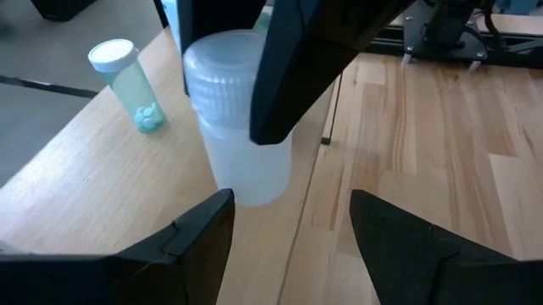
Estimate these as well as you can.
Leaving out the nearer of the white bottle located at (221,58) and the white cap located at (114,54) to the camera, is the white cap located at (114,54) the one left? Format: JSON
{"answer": "yes"}
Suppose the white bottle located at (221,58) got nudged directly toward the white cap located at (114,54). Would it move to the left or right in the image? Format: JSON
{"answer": "left"}
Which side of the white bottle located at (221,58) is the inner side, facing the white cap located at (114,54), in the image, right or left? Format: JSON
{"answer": "left"}
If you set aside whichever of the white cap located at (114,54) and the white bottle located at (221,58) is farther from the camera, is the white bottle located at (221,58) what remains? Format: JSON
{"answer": "yes"}
